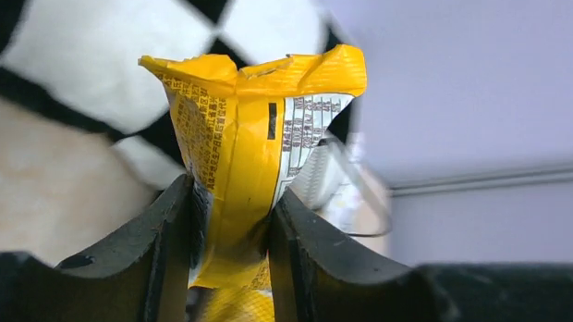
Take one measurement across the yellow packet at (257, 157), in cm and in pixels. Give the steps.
True size ≈ 5.9 cm
Edge pixels: (252, 66), (263, 257)
Size in the image = √((263 − 252)² + (257 − 66)²) = 191 px
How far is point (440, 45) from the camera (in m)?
0.669
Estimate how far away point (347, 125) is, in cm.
53.4
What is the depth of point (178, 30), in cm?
35.2
